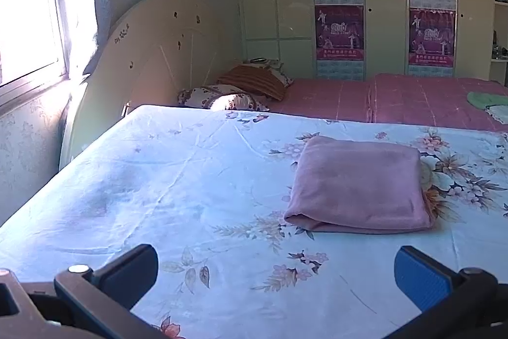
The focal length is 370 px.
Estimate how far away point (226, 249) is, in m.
0.545
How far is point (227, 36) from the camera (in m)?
2.470
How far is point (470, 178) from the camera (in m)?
0.671
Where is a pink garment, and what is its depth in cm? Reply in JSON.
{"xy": [351, 186], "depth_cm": 61.0}
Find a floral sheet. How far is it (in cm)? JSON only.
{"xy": [198, 184], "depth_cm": 70.9}
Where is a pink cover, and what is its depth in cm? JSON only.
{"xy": [400, 98], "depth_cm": 185.4}
